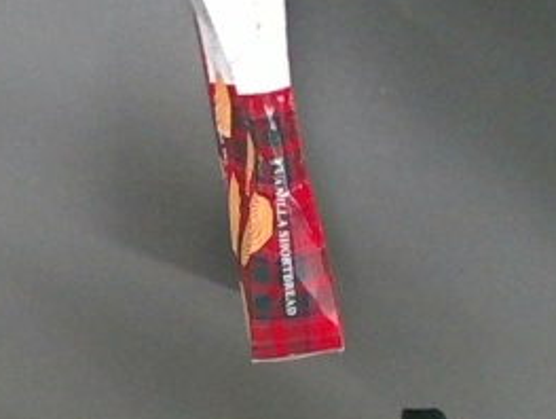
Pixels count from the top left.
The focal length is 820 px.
measured distance the spot at (x=383, y=64) to the spot at (x=512, y=83) (cm) ... 7.1
lens-to-spot at (x=364, y=263) distance (cm) ... 46.7
3D dist the cookie box located at (x=252, y=113) to the spot at (x=449, y=409) (cm) ... 23.8
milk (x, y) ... Not in frame
